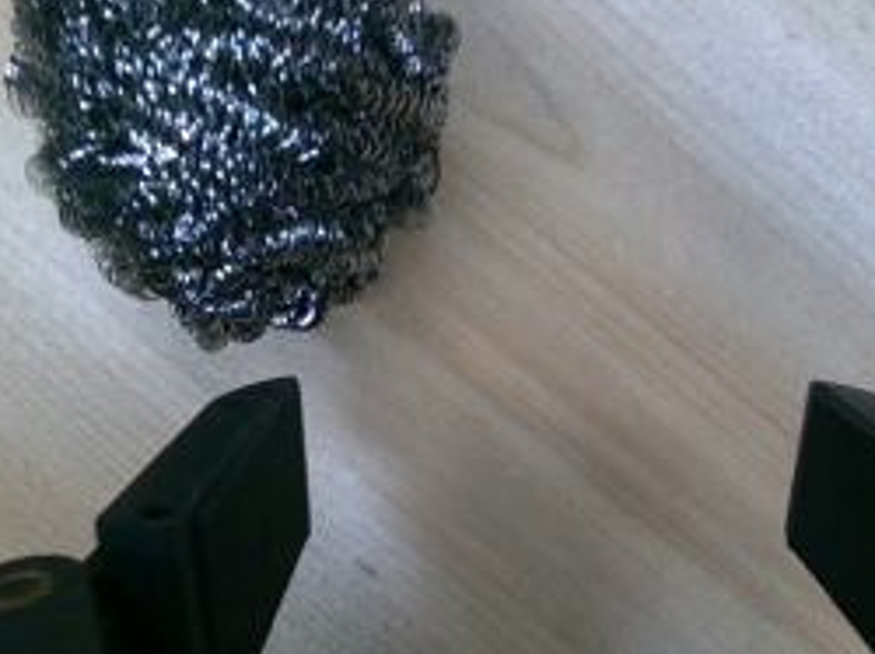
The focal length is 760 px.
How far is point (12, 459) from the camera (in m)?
0.139
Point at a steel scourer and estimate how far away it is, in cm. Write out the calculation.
Pixel: (232, 148)
Endpoints: (29, 166), (439, 166)
Apparent size = 439 - 29 = 410 px
Physical size ≈ 5.1 cm
Depth = focal length · physical size / apparent size = 760 · 5.1 / 410 = 9.5 cm
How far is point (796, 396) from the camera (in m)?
0.131
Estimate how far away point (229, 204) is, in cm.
9.0
